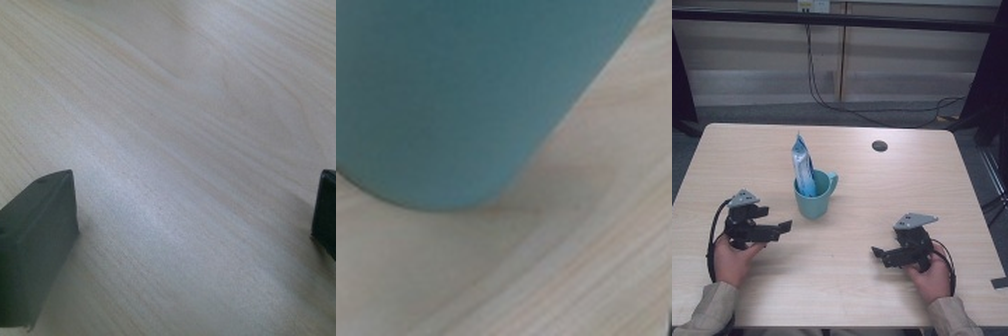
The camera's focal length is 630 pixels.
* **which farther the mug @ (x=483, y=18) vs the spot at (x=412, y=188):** spot at (x=412, y=188)
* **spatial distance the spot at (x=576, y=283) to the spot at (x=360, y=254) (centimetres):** 6.5
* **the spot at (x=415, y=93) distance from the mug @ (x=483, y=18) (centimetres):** 2.7
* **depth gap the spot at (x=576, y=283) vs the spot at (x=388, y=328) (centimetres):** 3.6
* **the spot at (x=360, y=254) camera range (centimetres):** 16.5
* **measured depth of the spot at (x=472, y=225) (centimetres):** 18.8
